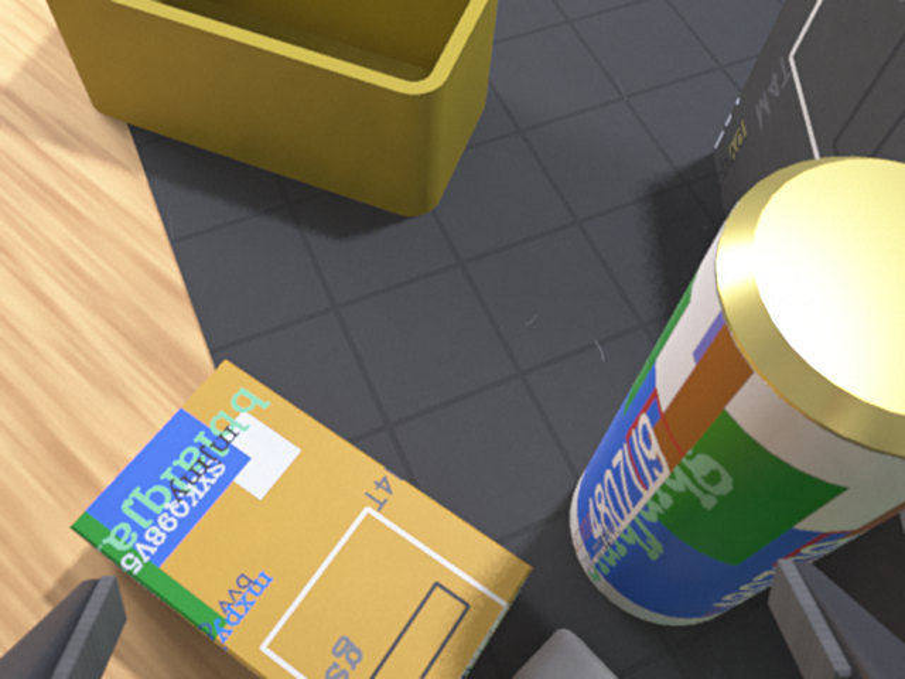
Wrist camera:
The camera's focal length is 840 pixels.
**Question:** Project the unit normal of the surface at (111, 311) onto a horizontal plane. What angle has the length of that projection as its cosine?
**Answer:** roughly 90°

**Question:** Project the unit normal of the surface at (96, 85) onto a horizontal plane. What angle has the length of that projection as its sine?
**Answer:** roughly 89°

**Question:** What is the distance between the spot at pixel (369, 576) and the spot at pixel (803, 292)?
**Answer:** roughly 12.5 centimeters

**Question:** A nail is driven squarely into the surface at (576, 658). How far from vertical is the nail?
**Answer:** roughly 1°

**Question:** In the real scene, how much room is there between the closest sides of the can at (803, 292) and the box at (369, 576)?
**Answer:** roughly 1.8 centimeters

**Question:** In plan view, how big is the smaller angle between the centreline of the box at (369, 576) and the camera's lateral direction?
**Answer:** roughly 34°

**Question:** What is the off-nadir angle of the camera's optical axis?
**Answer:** roughly 29°

